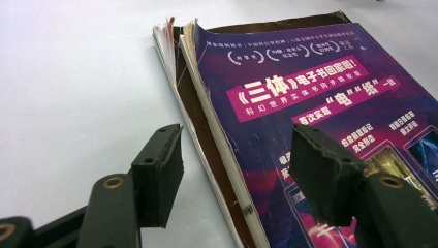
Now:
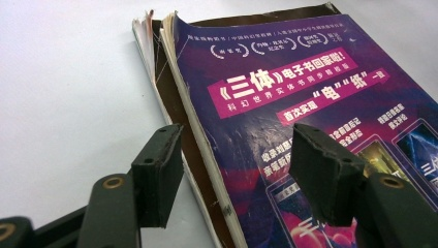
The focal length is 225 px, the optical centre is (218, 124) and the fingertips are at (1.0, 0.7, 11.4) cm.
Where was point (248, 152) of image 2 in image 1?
[266, 155]
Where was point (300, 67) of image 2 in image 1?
[313, 74]
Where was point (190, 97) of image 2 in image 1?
[211, 101]
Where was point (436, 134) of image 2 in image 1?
out of view
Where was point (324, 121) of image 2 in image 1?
[338, 126]
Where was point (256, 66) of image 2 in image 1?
[272, 72]
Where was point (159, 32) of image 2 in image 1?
[179, 38]
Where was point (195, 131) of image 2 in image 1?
[216, 134]
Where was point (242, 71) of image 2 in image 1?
[258, 77]
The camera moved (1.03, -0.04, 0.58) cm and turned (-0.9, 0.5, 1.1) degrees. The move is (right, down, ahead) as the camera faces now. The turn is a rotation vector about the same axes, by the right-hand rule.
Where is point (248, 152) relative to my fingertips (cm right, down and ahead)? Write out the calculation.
Match in image 1: (266, 155)
Lens distortion: small
With the camera's turn undone = (266, 155) rotated by (0.9, -0.5, -1.1) degrees = (264, 150)
Parallax in x = 264 - 248 = 16 px
Pixels from centre = 264 - 218 = 46 px
Depth = (focal length * move right - pixels from centre * move ahead) / parallax = (225 * 1.03 - 46 * 0.58) / 16 = (231.75 - 26.68) / 16 = 205.07 / 16 = 12.8 cm
Right of the camera = (x - centre x) * depth / focal length = (248 - 218) * 12.8 / 225 = 1.7 cm
Down from the camera = (y - centre y) * depth / focal length = (152 - 124) * 12.8 / 225 = 1.6 cm
From the fingertips = (right, down, depth) - fingertips = (1.7, 1.6, 12.8) - (1.0, 0.7, 11.4) = (0.7, 0.9, 1.4) cm
If I closed now, would that point be between the fingertips? maybe
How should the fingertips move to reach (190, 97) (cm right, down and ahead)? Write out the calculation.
Match in image 1: (211, 101)
Lens distortion: small
With the camera's turn undone = (211, 101) rotated by (0.9, -0.5, -1.1) degrees = (209, 98)
Parallax in x = 209 - 190 = 19 px
Pixels from centre = 209 - 218 = -9 px
Depth = (focal length * move right - pixels from centre * move ahead) / parallax = (225 * 1.03 - (-9) * 0.58) / 19 = (231.75 - (-5.22)) / 19 = 236.97 / 19 = 12.5 cm
Right of the camera = (x - centre x) * depth / focal length = (190 - 218) * 12.5 / 225 = -1.6 cm
Down from the camera = (y - centre y) * depth / focal length = (97 - 124) * 12.5 / 225 = -1.5 cm
From the fingertips = (right, down, depth) - fingertips = (-1.6, -1.5, 12.5) - (1.0, 0.7, 11.4) = (-2.6, -2.2, 1.1) cm
If I closed now, would that point be between the fingertips? no
